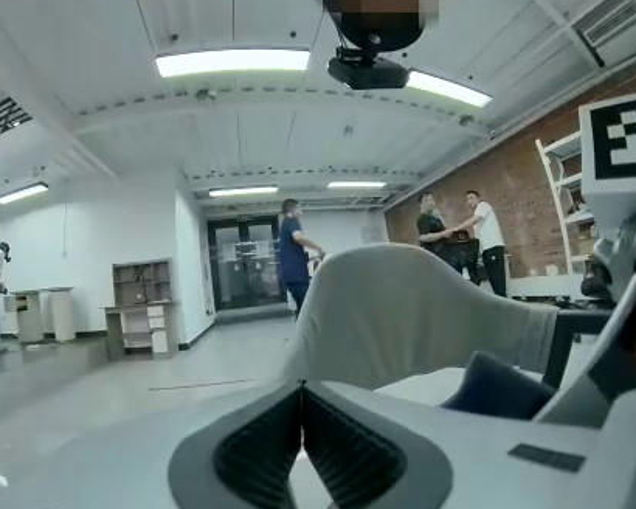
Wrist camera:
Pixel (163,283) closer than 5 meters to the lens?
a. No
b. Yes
b. Yes
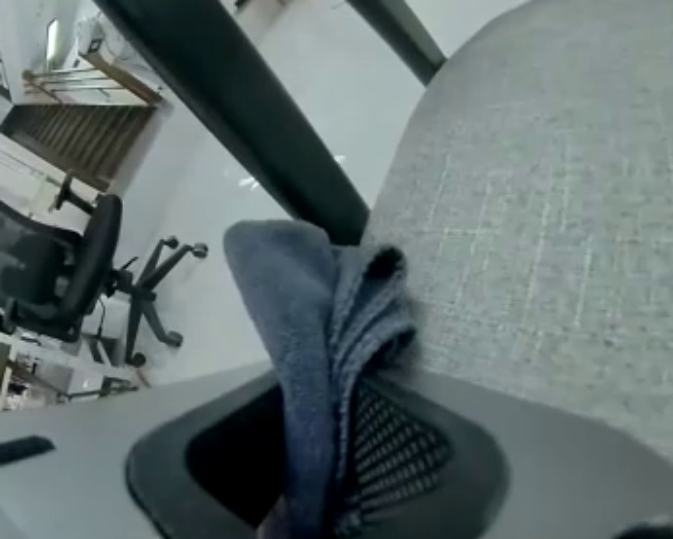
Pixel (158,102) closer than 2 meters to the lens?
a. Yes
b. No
b. No
